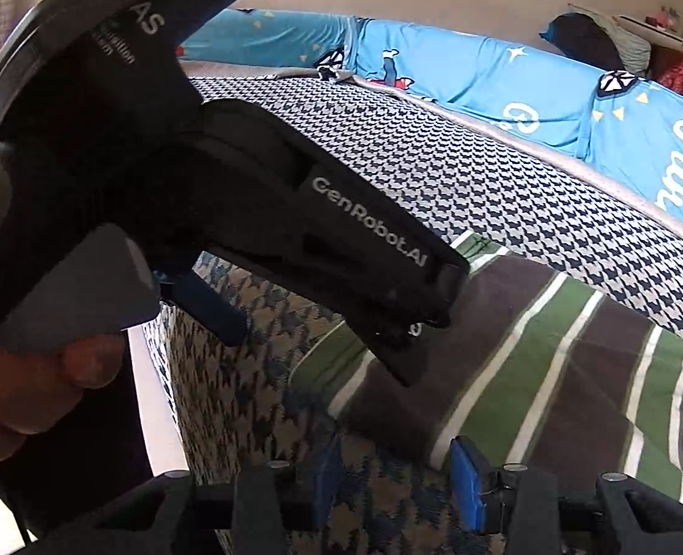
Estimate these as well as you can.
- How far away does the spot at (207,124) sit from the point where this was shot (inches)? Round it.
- 4 inches
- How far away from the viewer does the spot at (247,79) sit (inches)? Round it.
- 35 inches
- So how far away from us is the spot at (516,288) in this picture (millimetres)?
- 278 millimetres
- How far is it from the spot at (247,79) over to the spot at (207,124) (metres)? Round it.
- 0.89 metres
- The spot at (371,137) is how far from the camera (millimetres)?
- 606 millimetres
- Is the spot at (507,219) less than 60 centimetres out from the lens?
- yep
